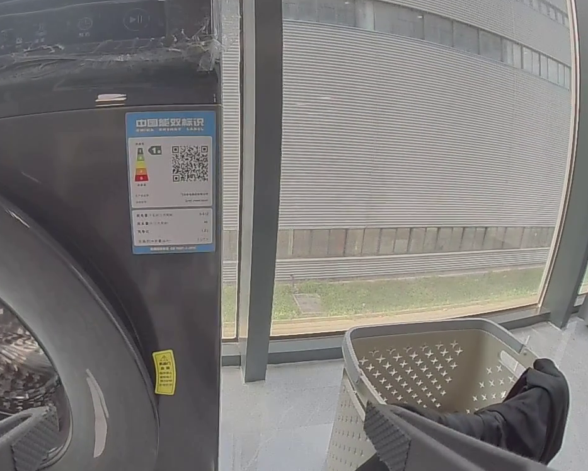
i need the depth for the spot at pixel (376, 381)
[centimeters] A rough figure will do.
68 cm
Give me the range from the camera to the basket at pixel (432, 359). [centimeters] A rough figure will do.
70 cm
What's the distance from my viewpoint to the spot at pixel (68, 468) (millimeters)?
248 mm
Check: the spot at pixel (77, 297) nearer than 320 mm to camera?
Yes
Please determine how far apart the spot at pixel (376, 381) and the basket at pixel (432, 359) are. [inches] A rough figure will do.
5 in
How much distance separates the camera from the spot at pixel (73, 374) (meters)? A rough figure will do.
0.22 m
